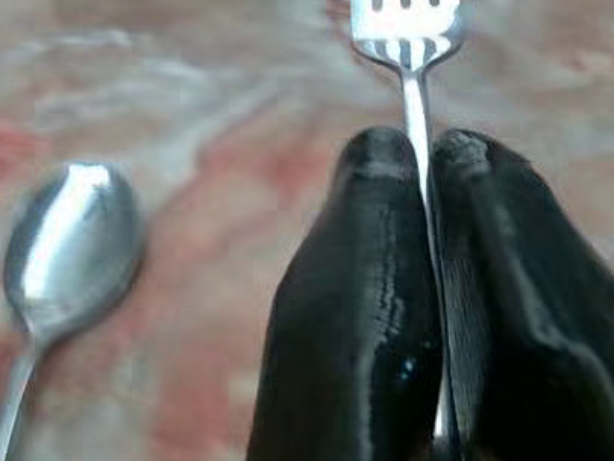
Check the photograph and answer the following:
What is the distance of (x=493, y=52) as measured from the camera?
0.968 feet

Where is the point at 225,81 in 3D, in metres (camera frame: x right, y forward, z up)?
(-0.038, 0.279, 0.070)

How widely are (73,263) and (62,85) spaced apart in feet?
0.474

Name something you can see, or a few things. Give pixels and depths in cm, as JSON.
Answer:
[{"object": "fork", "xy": [410, 25], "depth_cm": 13.0}]

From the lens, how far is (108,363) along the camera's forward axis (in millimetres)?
157

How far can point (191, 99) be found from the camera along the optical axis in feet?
0.872

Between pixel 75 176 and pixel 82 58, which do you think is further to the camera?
pixel 82 58

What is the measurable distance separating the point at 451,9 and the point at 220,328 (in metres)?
0.098

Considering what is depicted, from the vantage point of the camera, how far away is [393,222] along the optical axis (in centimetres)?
7.0

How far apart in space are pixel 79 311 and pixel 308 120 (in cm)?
12.2

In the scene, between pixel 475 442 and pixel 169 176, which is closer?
pixel 475 442

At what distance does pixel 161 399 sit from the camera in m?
0.149

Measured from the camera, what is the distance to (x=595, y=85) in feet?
0.866

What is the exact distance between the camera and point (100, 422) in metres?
0.145

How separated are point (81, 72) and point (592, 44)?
0.257 meters

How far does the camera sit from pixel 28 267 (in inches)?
6.69

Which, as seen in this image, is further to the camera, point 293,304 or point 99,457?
point 99,457

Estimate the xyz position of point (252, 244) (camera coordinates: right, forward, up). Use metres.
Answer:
(-0.017, 0.188, -0.004)
